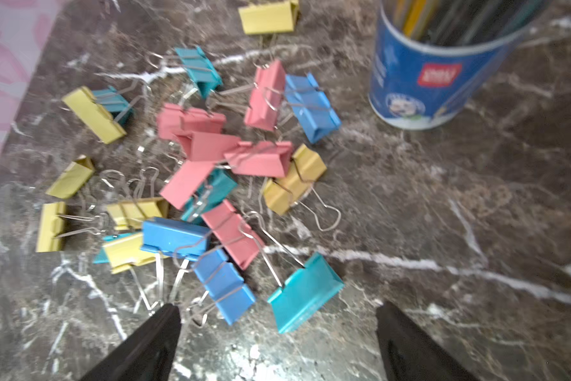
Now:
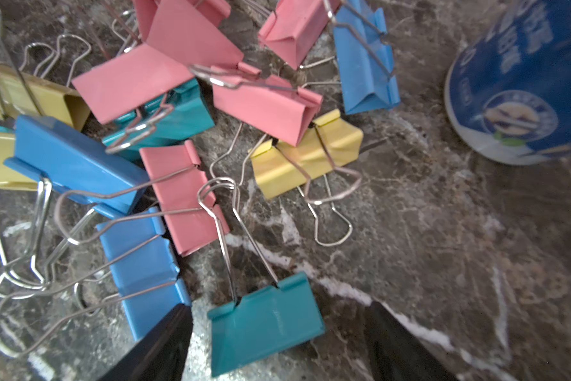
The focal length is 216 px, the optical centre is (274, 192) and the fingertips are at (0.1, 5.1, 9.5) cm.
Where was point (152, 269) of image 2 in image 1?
[227, 282]
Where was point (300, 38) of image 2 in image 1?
[267, 115]
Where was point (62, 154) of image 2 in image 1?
[165, 233]
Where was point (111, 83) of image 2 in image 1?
[179, 186]
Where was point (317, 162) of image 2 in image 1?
[296, 183]
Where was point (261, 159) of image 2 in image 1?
[267, 193]
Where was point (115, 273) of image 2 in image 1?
[208, 289]
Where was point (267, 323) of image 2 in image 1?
[303, 290]
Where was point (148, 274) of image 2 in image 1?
[226, 285]
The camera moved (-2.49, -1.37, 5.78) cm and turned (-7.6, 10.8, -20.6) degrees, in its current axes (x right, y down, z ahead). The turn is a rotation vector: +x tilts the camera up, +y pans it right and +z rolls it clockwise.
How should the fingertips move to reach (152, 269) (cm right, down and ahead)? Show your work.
Match in image 1: (227, 282)
Lens distortion: small, but non-square pixels can throw off triangulation
Depth by eye ≈ 10.5 cm
Right of the camera ≈ -6.0 cm
Down from the camera ≈ 3.5 cm
Offset = (right, down, depth) - fingertips = (-6.0, 3.5, 10.5) - (0.1, 5.1, 9.5) = (-6.1, -1.6, 1.0) cm
Would the fingertips close on that exact spot? no
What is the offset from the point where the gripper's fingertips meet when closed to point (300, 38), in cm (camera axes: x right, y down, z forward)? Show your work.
Match in image 1: (267, 115)
Lens distortion: small
Without the rotation = (267, 115) rotated by (7.6, -10.8, 20.6) degrees = (260, 75)
Shift in x = 260 - 300 = -40 px
Pixels from centre = 260 - 274 = -14 px
Depth = (focal length × move right - pixels from centre × move ahead) / shift = (216 × (-2.49) - (-14) × 5.78) / (-40) = (-537.84 - (-80.92)) / (-40) = -456.92 / (-40) = 11.4 cm
Right of the camera ≈ 1.4 cm
Down from the camera ≈ -7.6 cm
Offset = (right, down, depth) - fingertips = (1.4, -7.6, 11.4) - (0.1, 5.1, 9.5) = (1.3, -12.7, 1.9) cm
Would the fingertips close on that exact spot? no
